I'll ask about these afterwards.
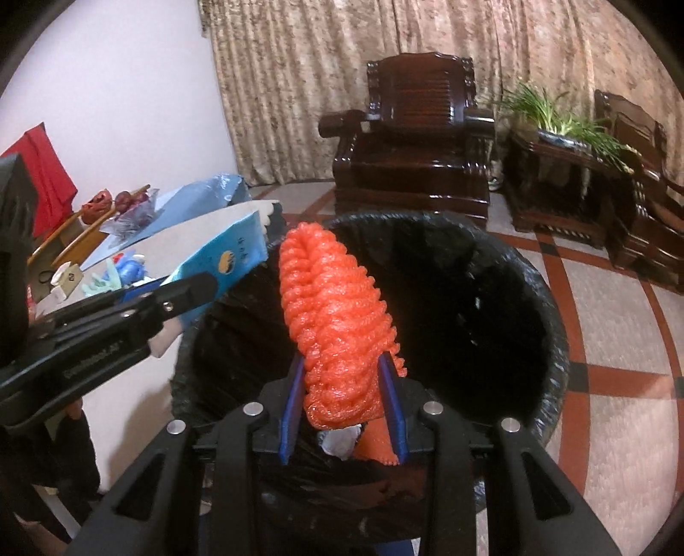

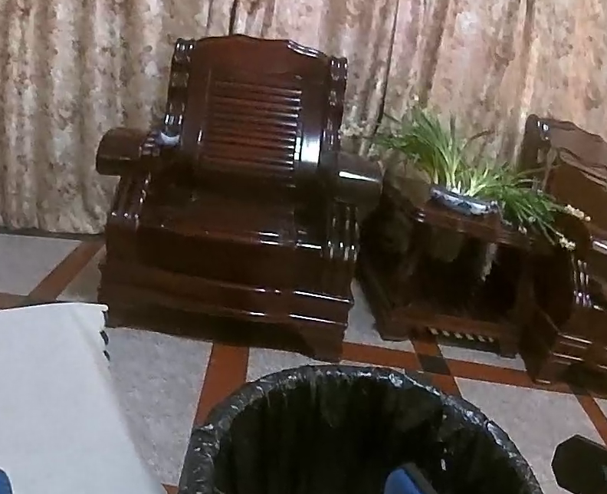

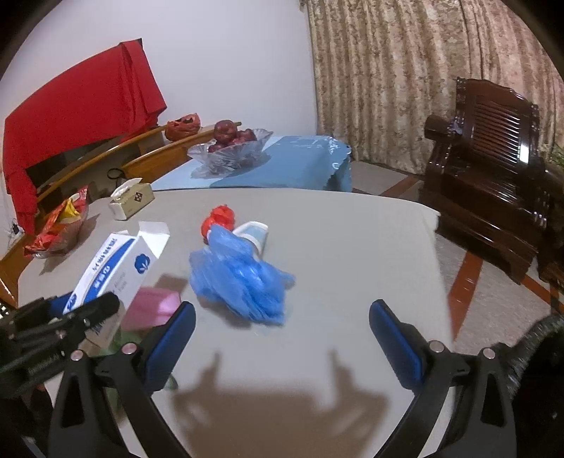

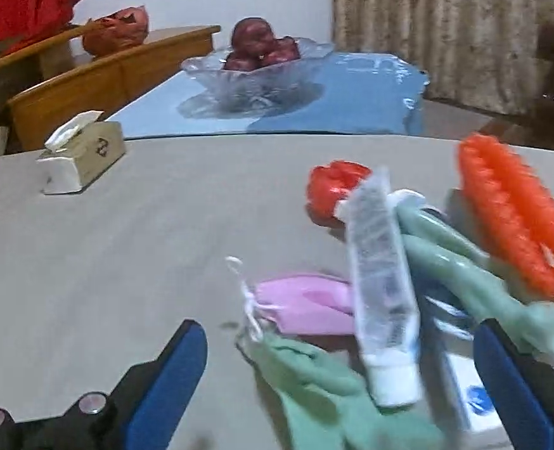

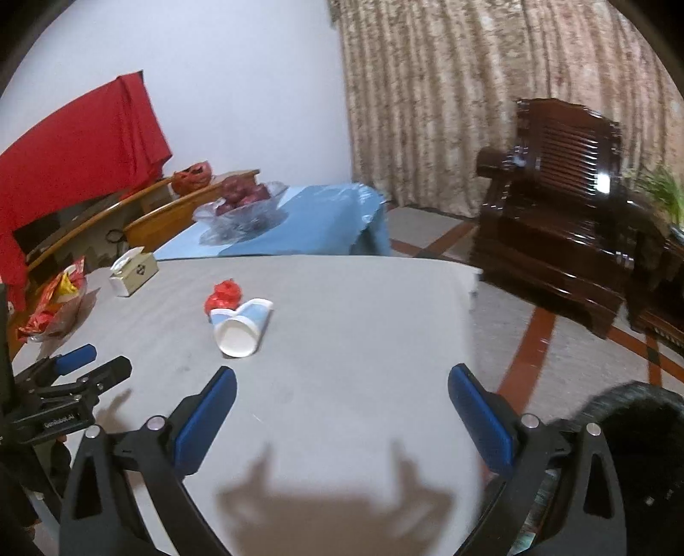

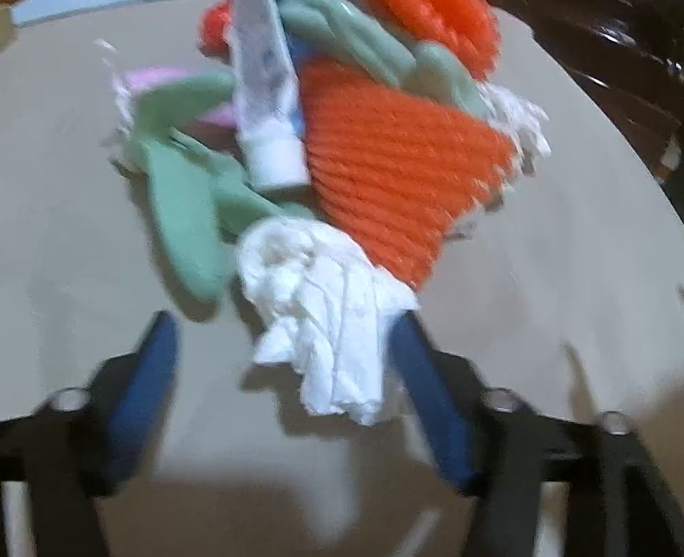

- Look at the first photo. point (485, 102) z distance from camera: 44.9 inches
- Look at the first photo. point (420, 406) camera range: 3.1 inches
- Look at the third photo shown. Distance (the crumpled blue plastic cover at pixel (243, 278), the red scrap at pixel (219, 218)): 6.2 inches
